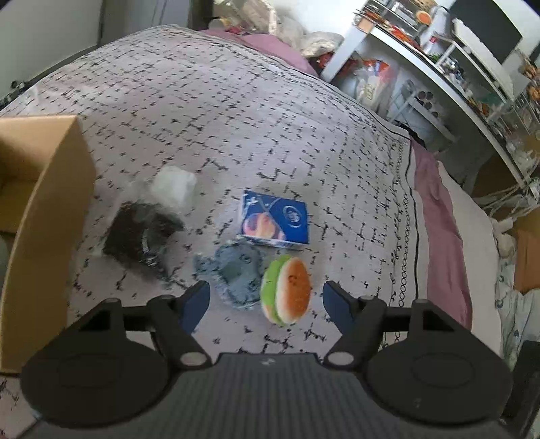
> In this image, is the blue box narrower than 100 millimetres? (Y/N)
Y
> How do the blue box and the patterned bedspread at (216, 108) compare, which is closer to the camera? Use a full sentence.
Of the blue box and the patterned bedspread, the shallower in depth is the blue box.
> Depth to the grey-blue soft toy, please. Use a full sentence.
The distance from the camera to the grey-blue soft toy comes out to 211 millimetres.
